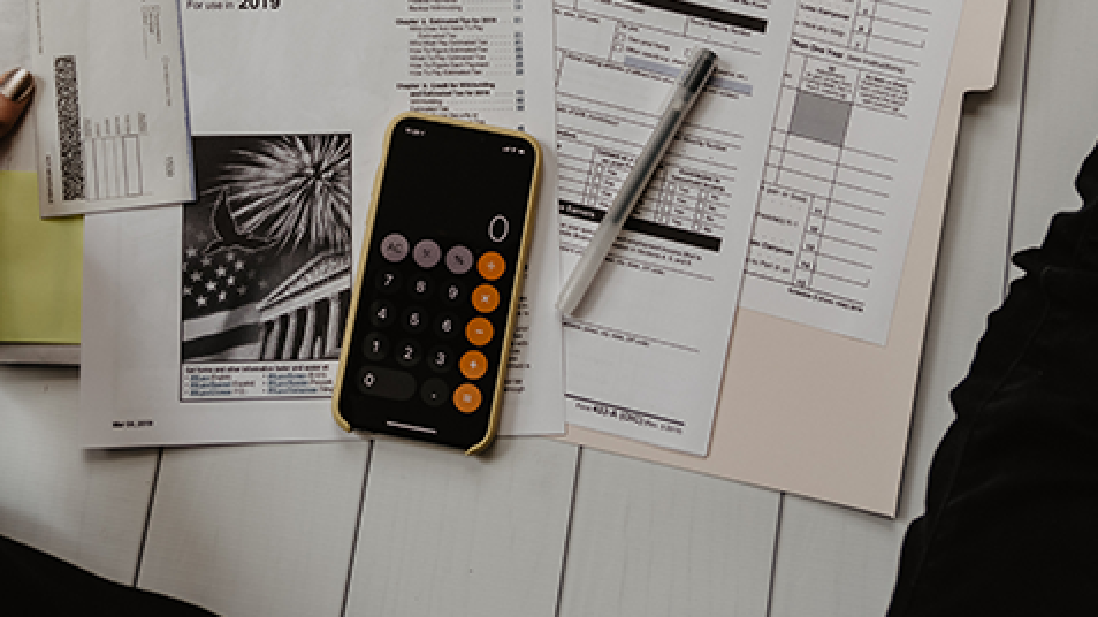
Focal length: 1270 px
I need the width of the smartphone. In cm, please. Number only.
7.3
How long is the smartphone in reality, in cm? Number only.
14.3
